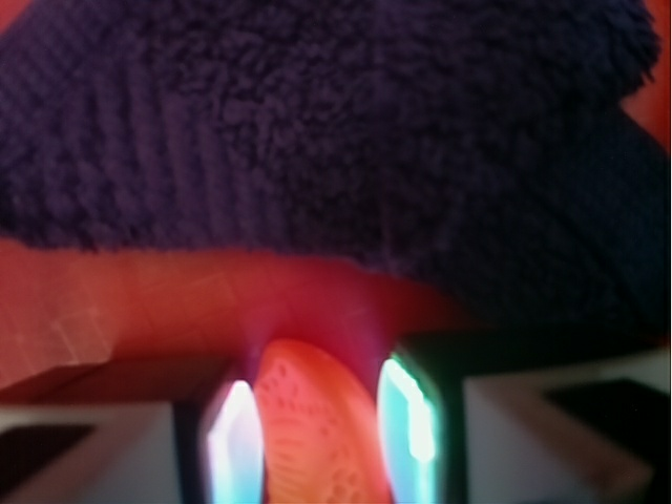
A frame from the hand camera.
camera to pixel [194, 227] distance pls
Give it in m. No need to be exact.

Approximately 0.06 m

How long would a straight line from the dark blue cloth near [336, 135] to pixel [194, 227] be, in m? No need to be exact.

Approximately 0.03 m

So is pixel [331, 196] further from the camera than 0.1 m, would you say? Answer yes or no.

No

I want to know how far the dark blue cloth near [336, 135] is from the camera. Give it in m. No need to be exact.

Approximately 0.06 m

What's the range from the camera to pixel [513, 288], in m? No need to be exact.

Approximately 0.06 m

How much distance separates the camera from pixel [515, 184], in m? No need to be exact.

Approximately 0.06 m

